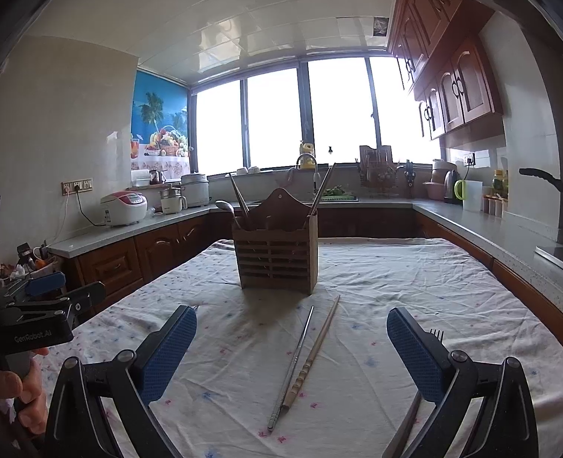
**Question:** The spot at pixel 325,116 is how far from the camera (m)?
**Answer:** 1.999 metres

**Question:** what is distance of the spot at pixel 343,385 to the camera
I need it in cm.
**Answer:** 18.6 centimetres

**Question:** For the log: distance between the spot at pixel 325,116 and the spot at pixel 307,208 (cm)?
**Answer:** 192.1 centimetres

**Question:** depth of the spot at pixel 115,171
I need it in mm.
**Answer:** 1382 millimetres

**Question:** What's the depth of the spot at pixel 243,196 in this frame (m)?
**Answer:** 2.184 metres

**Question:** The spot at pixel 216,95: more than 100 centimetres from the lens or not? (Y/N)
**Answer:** Y

